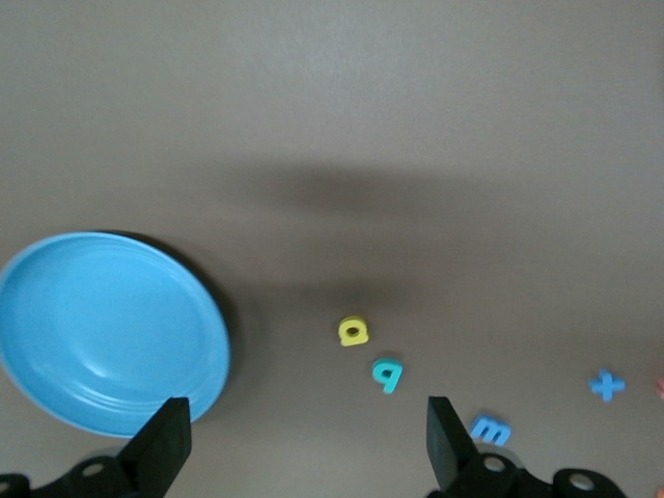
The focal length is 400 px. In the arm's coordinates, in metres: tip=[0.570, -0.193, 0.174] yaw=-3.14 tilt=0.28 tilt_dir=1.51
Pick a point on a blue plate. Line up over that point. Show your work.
Blue plate: at (105, 332)
Spot straight below the gripper: (325, 249)
Error right in the picture ~ -0.199 m
Error up in the picture ~ -0.073 m
Picture right, in the arm's axes = (cos(yaw), sin(yaw)) = (cos(-3.14), sin(-3.14)) = (-1.000, -0.002)
Picture up, in the arm's axes = (-sin(yaw), cos(yaw)) = (0.002, -1.000)
Move = error right * picture right + error up * picture up = -0.199 * (-1.000, -0.002) + (-0.073) * (0.002, -1.000) = (0.199, 0.073) m
New position = tip + move = (0.570, -0.193) + (0.199, 0.073) = (0.769, -0.120) m
Distance to move = sqrt(0.199**2 + 0.073**2) = 0.212 m
Lined up before the move (within 0.02 m)? 0.212 >= 0.02, so no
